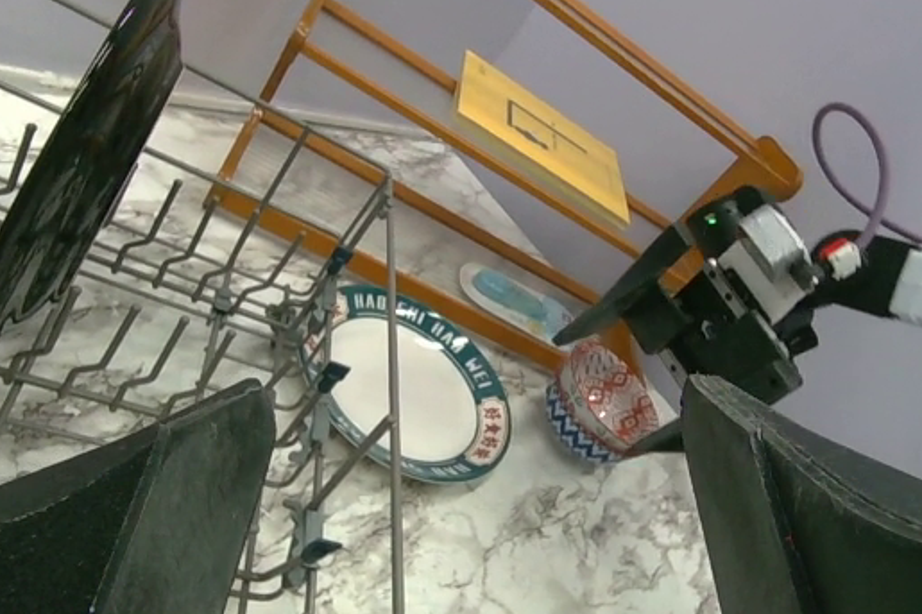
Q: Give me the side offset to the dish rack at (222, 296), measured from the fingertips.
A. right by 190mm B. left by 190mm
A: B. left by 190mm
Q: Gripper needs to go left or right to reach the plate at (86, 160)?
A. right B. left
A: B. left
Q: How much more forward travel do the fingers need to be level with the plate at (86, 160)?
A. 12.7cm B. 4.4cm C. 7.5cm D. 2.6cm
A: A. 12.7cm
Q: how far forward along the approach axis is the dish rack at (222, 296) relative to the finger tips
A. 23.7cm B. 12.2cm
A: A. 23.7cm
